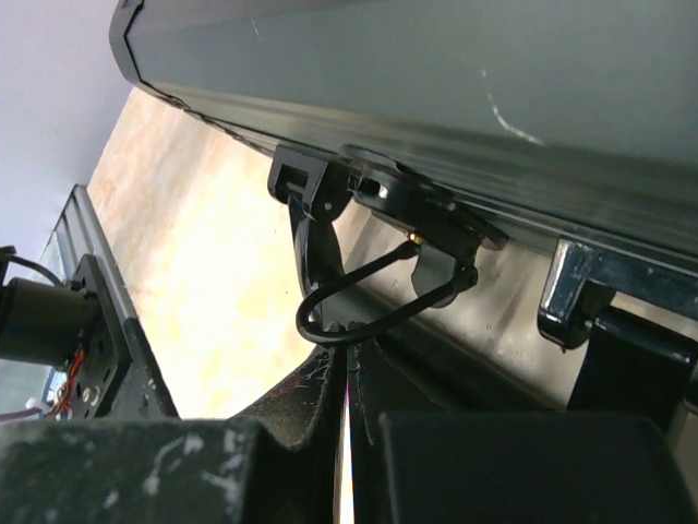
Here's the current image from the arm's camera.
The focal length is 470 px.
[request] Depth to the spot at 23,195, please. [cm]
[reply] 61.1 cm.
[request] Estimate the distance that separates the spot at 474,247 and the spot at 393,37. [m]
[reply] 0.078 m.
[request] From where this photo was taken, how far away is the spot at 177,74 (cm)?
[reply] 13.9 cm.
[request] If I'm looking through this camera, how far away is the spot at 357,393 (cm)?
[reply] 8.8 cm.
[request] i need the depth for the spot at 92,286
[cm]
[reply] 42.0 cm.
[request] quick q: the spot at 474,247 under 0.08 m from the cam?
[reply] No.
